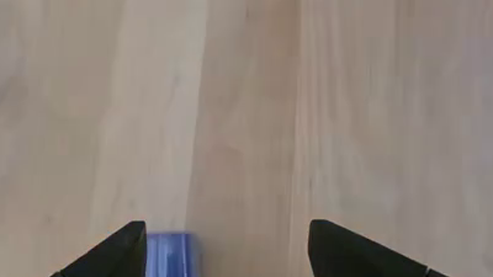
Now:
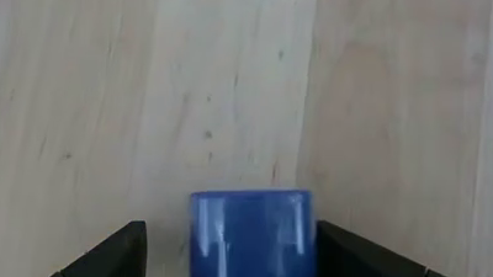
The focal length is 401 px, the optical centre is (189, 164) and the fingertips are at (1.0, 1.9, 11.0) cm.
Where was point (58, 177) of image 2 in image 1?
[43, 233]
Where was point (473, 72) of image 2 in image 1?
[286, 161]
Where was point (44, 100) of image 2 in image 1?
[36, 186]
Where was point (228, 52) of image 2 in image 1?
[145, 154]
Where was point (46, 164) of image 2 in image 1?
[36, 225]
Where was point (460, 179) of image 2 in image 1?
[281, 224]
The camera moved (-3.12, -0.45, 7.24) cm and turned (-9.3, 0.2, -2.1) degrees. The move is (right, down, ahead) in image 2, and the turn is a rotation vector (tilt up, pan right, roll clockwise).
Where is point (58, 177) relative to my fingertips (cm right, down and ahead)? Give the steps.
Match in image 1: (43, 233)
Lens distortion: small
With the camera's turn undone = (43, 233) rotated by (9.3, -0.2, 2.1) degrees = (42, 162)
Shift in x = 42 - 58 = -16 px
Pixels from centre = 42 - 189 = -147 px
Depth = (focal length · move right - pixels from centre · move ahead) / shift = (401 · (-3.12) - (-147) · 7.24) / (-16) = (-1251.12 - (-1064.28)) / (-16) = -186.84 / (-16) = 11.7 cm
Right of the camera = (x - centre x) · depth / focal length = (58 - 189) · 11.7 / 401 = -3.8 cm
Down from the camera = (y - centre y) · depth / focal length = (177 - 164) · 11.7 / 401 = 0.4 cm
From the fingertips = (right, down, depth) - fingertips = (-3.8, 0.4, 11.7) - (1.0, 1.9, 11.0) = (-4.8, -1.5, 0.7) cm
Is that point where the fingertips would close? maybe
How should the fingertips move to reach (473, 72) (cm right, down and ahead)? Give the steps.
Match in image 1: (286, 161)
Lens distortion: small
With the camera's turn undone = (286, 161) rotated by (9.3, -0.2, 2.1) degrees = (287, 99)
Shift in x = 287 - 473 = -186 px
Pixels from centre = 287 - 189 = 98 px
Depth = (focal length · move right - pixels from centre · move ahead) / shift = (401 · (-3.12) - 98 · 7.24) / (-186) = (-1251.12 - 709.52) / (-186) = -1960.64 / (-186) = 10.5 cm
Right of the camera ≈ 7.6 cm
Down from the camera ≈ -2.5 cm
From the fingertips = (right, down, depth) - fingertips = (7.6, -2.5, 10.5) - (1.0, 1.9, 11.0) = (6.6, -4.4, -0.5) cm
Is that point where the fingertips would close? no
